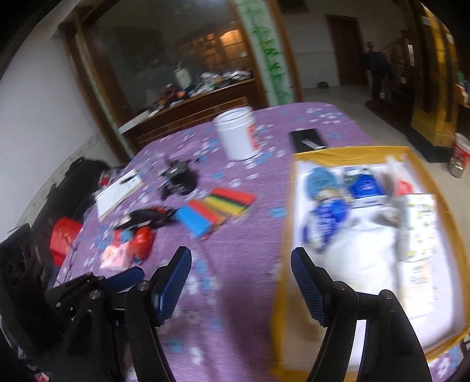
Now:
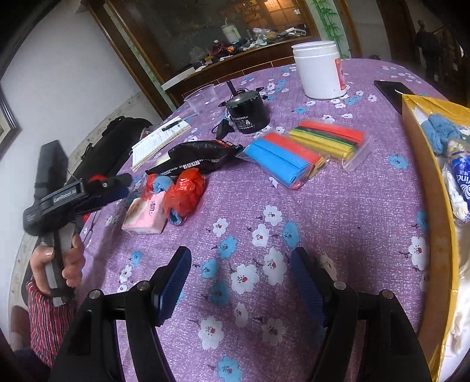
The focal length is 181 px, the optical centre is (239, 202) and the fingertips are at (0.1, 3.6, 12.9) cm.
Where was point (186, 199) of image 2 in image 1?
[142, 248]
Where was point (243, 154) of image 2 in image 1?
[175, 216]
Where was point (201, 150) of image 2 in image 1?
[149, 216]
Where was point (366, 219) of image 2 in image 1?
[244, 255]
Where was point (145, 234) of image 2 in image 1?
[118, 271]
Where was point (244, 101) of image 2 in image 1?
[177, 174]
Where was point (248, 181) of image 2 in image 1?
[179, 234]
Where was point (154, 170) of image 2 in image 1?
[119, 227]
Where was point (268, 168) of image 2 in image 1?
[189, 226]
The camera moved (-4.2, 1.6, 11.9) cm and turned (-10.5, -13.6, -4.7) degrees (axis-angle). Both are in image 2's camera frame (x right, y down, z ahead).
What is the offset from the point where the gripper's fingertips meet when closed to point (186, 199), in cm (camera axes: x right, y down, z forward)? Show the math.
In image 1: (142, 248)
Lens distortion: too large to triangulate
Depth ~ 18.7 cm
Right of the camera ~ -5.7 cm
Down from the camera ~ -0.3 cm
From the fingertips = (right, down, depth) - fingertips = (-5.7, -0.3, 18.7) - (0.1, 3.6, 12.9) = (-5.8, -3.9, 5.8) cm
Would the fingertips close on that exact spot? no
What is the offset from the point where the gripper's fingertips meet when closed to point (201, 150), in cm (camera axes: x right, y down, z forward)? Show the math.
In image 1: (149, 216)
Lens distortion: too large to triangulate
Depth ~ 19.5 cm
Right of the camera ~ -4.3 cm
Down from the camera ~ -5.9 cm
From the fingertips = (right, down, depth) - fingertips = (-4.3, -5.9, 19.5) - (0.1, 3.6, 12.9) = (-4.4, -9.5, 6.6) cm
Would the fingertips close on that exact spot? no
